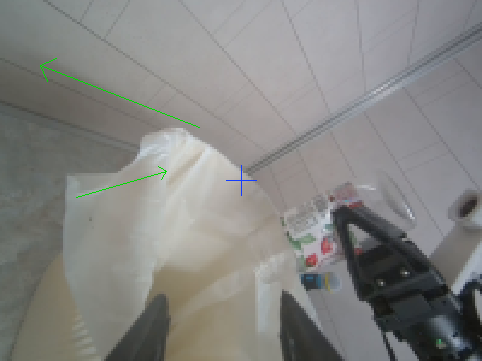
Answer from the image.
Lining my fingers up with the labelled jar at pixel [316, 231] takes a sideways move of 0.109 m right.
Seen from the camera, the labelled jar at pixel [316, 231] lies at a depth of 0.257 m.
